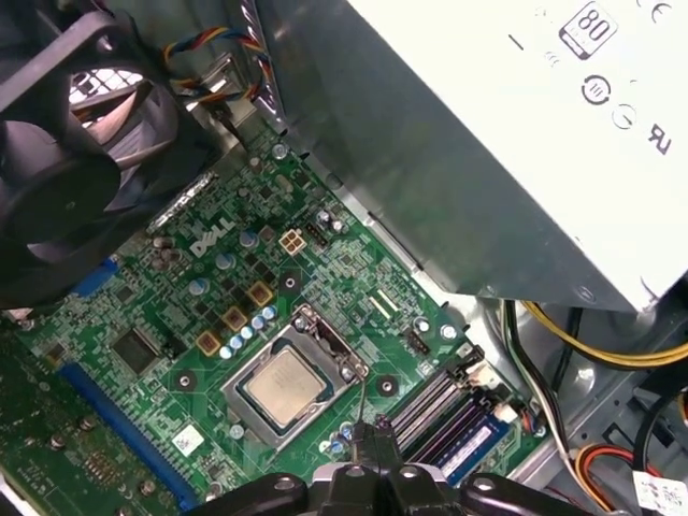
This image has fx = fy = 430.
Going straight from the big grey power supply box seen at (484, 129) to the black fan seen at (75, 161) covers 0.11 m.
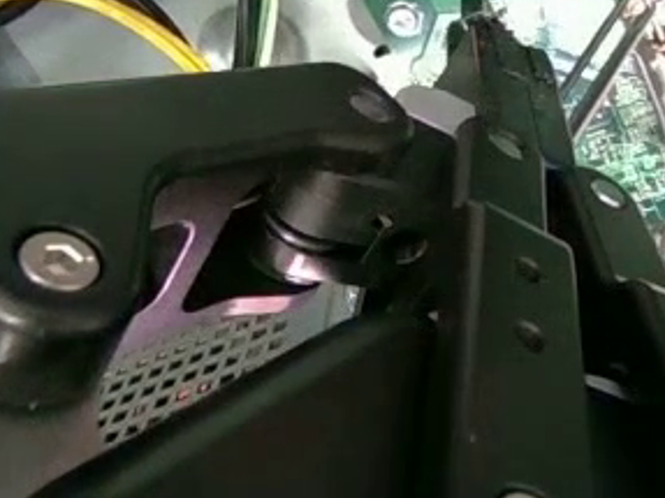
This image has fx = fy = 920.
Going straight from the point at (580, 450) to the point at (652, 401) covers 0.02 m.
